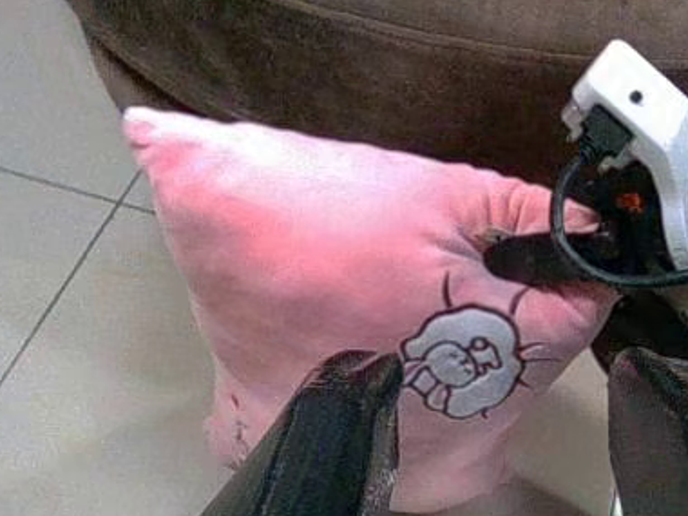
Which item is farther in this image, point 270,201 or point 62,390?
point 62,390

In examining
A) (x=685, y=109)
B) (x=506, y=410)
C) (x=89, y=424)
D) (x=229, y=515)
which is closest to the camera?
(x=229, y=515)

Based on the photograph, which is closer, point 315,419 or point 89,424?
point 315,419

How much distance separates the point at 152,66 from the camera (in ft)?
2.063

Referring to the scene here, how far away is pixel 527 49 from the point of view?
454 millimetres

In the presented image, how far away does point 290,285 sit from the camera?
0.390 m

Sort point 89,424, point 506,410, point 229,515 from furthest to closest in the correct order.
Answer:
1. point 89,424
2. point 506,410
3. point 229,515

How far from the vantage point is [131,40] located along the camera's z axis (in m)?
0.621

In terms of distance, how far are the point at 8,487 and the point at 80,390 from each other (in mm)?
97

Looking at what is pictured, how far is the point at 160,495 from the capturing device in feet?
2.056

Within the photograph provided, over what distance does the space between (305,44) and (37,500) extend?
16.93 inches

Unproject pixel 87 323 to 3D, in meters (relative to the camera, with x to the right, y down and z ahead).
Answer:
(-0.238, 0.063, 0.728)

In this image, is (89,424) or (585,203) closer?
(585,203)

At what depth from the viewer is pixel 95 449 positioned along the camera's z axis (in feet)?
2.148

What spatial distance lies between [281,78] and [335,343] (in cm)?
21.4

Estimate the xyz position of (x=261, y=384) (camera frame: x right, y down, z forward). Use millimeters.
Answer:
(-53, 83, 490)

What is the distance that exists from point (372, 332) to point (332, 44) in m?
0.200

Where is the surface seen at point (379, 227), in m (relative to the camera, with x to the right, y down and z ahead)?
(0.019, -0.015, 0.379)

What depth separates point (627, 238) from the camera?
0.346 meters

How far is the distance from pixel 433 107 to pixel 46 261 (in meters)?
0.454

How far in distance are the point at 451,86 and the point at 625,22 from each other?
11.4 centimetres

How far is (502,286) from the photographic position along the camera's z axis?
1.271 ft

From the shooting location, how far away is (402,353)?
402mm
